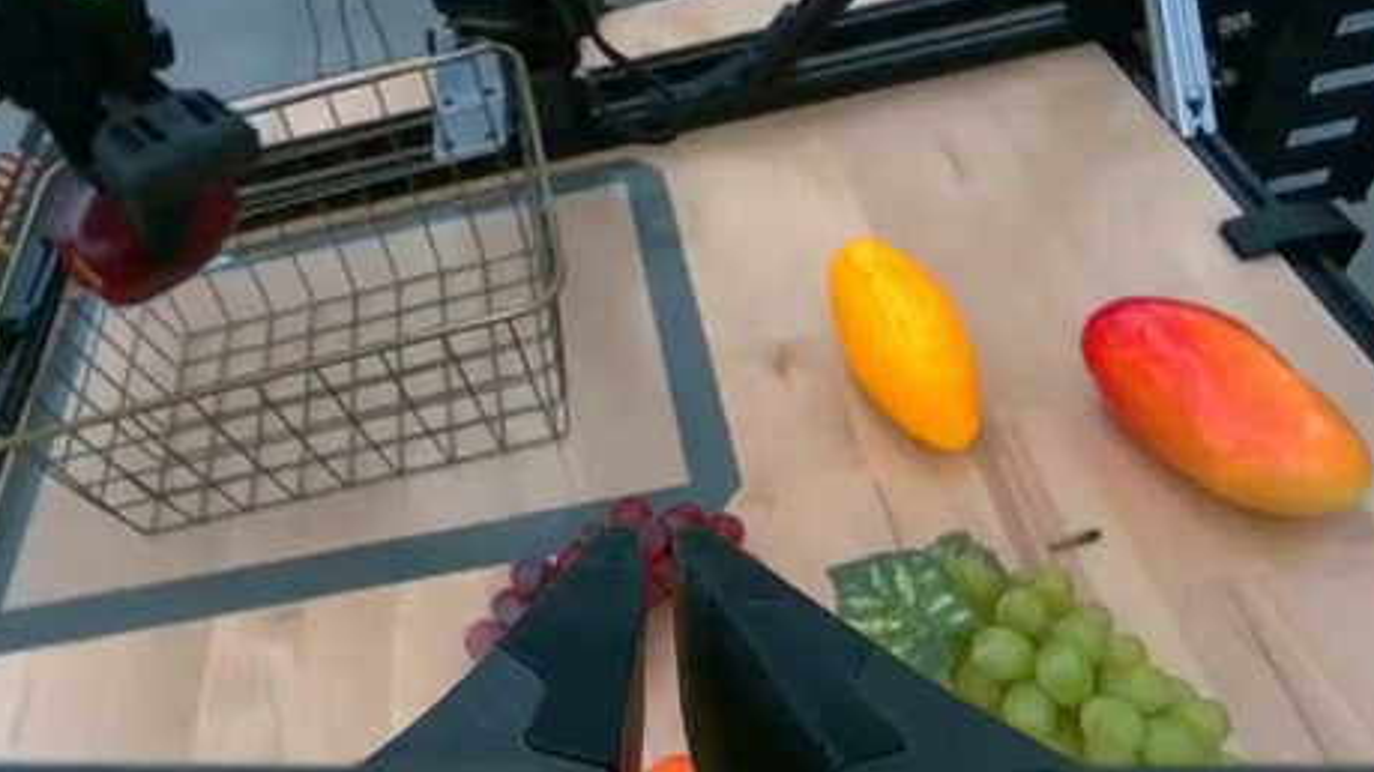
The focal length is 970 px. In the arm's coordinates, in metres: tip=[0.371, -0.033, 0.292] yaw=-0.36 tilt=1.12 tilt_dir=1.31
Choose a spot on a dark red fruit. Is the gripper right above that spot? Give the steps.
Dark red fruit: pixel (109, 255)
Going straight down, the gripper lands: below the picture
Gap right in the picture ≈ -0.240 m
Gap up in the picture ≈ 0.280 m
Picture right, in the arm's axes = (cos(yaw), sin(yaw)) = (cos(-0.36), sin(-0.36)) = (0.936, -0.352)
Picture up, in the arm's axes = (-sin(yaw), cos(yaw)) = (0.352, 0.936)
Move = gap right × picture right + gap up × picture up = -0.240 × (0.936, -0.352) + 0.280 × (0.352, 0.936) = (-0.126, 0.347) m
New position = tip + move = (0.371, -0.033) + (-0.126, 0.347) = (0.245, 0.314) m
Length of the move = √((-0.126)² + 0.347²) = 0.369 m
Lined up (within 0.02 m)? 0.369 ≥ 0.02, so no
